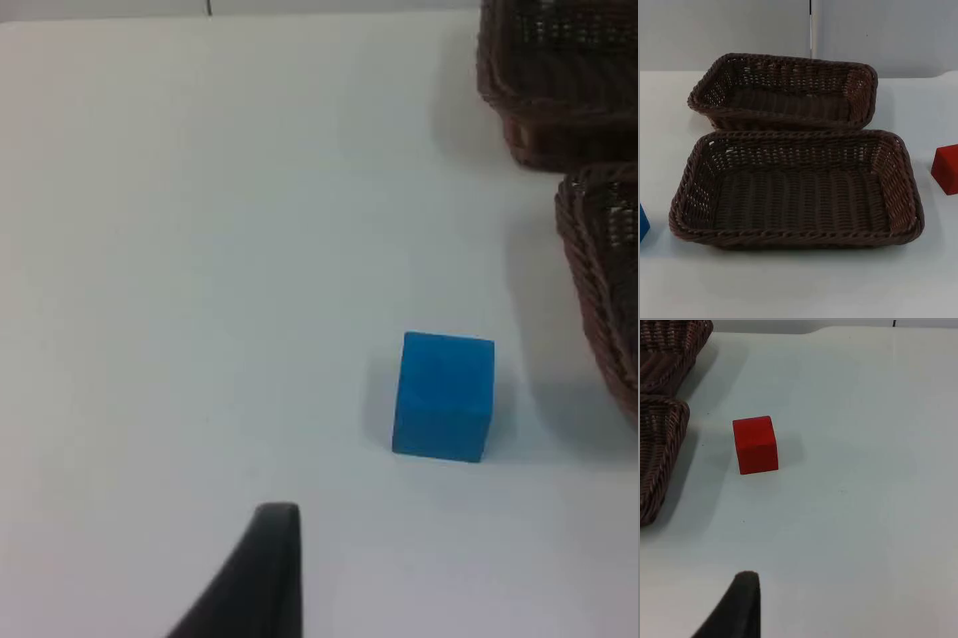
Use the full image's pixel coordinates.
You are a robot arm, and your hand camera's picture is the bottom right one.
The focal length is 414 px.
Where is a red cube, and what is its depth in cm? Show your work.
Position in the image: (756, 445)
Opposite edges: (752, 417), (759, 472)
Size in the image = √((759 - 752)² + (472 - 417)²) = 55 px
Real size ≈ 6.7 cm
Depth = focal length · real size / size in the image = 414 · 6.7 / 55 = 50.4 cm
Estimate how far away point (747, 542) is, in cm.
45.2
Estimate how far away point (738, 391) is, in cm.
62.6
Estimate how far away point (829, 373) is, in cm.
64.3
